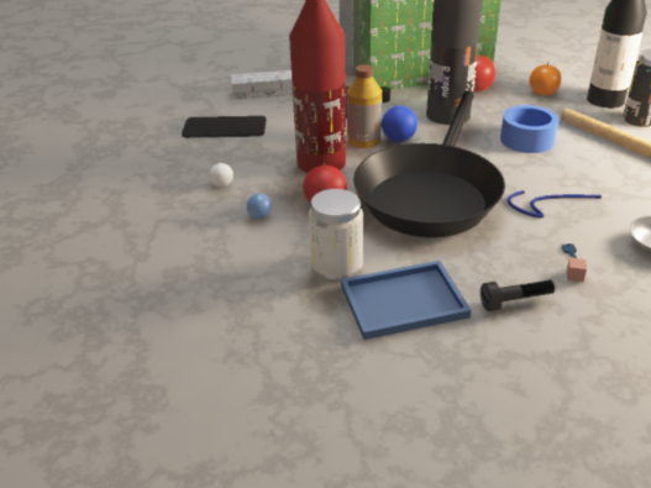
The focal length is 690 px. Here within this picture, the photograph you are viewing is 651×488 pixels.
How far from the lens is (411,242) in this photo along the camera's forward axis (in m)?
1.027

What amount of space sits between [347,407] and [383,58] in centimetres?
86.2

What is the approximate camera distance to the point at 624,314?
889 mm

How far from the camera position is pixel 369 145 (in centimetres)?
126.1

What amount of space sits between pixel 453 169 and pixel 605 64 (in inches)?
16.85

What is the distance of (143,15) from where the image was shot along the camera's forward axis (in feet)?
6.217

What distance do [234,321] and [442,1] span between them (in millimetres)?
689

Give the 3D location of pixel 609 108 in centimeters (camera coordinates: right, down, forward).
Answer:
(57.5, -27.5, 136.9)

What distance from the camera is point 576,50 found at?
162.3cm

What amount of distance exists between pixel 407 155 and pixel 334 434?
0.574 meters

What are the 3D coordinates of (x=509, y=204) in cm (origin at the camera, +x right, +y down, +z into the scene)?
(29.6, -6.4, 109.5)

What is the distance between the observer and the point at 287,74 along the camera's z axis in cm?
145.5

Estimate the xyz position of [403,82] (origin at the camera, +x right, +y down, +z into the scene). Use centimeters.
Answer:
(16.7, -34.7, 146.5)

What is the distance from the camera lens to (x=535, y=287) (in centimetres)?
89.7

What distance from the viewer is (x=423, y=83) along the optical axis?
1.479 metres

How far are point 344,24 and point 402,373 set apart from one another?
91.0cm

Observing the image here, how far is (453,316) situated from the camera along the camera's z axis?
0.884m

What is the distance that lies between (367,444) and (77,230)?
0.596 metres
